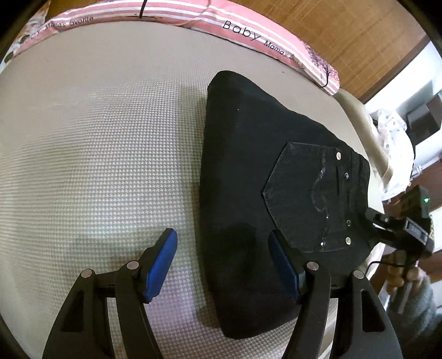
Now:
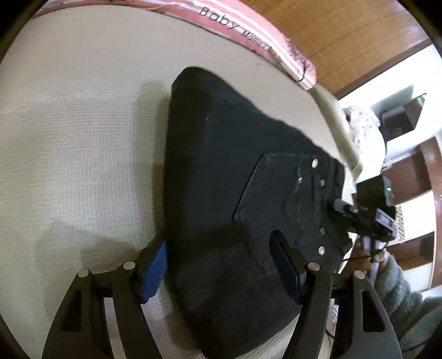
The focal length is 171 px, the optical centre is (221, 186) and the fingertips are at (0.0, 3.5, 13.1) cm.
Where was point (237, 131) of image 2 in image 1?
[266, 122]
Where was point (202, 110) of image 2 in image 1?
[232, 107]
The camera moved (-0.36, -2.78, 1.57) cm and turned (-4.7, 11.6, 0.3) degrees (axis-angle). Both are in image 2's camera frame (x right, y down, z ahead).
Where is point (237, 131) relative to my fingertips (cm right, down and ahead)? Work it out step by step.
In image 1: (266, 122)
Lens distortion: too large to triangulate
Estimated depth ≈ 13.9 cm
Right of the camera = (x − centre x) × depth / focal length = (237 − 221) × 13.9 / 171 = 1.3 cm
Down from the camera = (y − centre y) × depth / focal length = (131 − 186) × 13.9 / 171 = -4.5 cm
From the fingertips = (right, down, depth) − fingertips = (1.3, -4.5, 13.9) − (0.0, 3.5, 13.1) = (1.3, -8.0, 0.8) cm
Would the fingertips close on that exact spot? no
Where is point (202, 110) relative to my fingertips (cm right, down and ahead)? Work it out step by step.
In image 1: (232, 107)
Lens distortion: too large to triangulate
Estimated depth ≈ 12.1 cm
Right of the camera ≈ -1.5 cm
Down from the camera ≈ -5.8 cm
From the fingertips = (right, down, depth) − fingertips = (-1.5, -5.8, 12.1) − (0.0, 3.5, 13.1) = (-1.5, -9.3, -1.0) cm
Would the fingertips close on that exact spot? no
